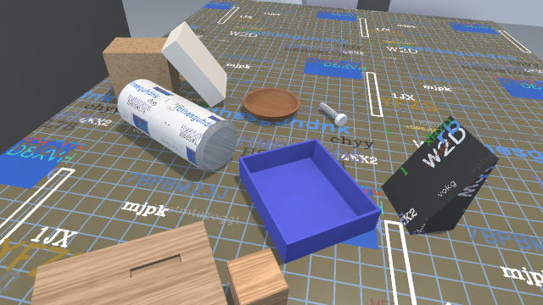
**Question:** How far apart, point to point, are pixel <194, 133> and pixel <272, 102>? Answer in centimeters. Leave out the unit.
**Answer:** 15.8

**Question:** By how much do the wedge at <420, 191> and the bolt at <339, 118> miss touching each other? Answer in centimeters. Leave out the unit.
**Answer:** 10.1

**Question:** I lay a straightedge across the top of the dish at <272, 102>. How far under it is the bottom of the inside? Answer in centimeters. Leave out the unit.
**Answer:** 1.1

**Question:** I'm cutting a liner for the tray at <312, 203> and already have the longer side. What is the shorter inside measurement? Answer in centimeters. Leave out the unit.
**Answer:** 7.8

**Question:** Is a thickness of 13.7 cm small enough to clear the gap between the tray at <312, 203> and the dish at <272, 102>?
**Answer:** no

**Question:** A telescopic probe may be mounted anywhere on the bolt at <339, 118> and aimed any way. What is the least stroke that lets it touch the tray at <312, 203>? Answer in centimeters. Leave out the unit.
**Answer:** 6.4

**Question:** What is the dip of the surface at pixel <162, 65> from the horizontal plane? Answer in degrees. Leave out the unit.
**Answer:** 90

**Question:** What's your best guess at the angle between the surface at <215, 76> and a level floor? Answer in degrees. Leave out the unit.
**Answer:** 56

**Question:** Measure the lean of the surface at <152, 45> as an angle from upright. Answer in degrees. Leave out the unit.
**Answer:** 90

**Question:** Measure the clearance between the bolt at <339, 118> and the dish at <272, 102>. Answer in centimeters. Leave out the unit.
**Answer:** 2.6

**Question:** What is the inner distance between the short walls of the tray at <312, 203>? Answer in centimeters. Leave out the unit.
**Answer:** 9.7

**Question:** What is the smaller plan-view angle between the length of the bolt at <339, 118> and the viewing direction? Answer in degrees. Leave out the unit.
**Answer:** 31

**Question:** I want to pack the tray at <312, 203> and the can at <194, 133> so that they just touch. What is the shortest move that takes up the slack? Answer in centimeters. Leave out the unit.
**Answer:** 2.0

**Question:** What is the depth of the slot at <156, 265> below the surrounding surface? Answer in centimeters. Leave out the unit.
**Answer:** 0.3

